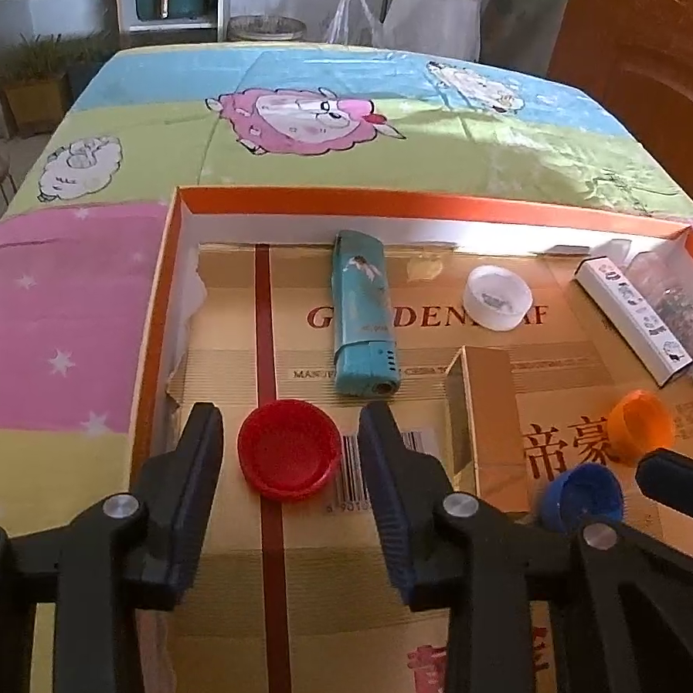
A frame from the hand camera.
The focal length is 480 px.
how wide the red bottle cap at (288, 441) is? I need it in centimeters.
Roughly 3.0 cm
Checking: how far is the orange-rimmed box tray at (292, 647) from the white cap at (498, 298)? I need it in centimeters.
Roughly 15.5 cm
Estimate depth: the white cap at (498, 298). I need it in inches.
Roughly 7.5 in
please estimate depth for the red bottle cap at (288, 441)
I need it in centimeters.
Roughly 13.9 cm
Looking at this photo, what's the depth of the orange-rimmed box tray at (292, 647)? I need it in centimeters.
Roughly 10.6 cm
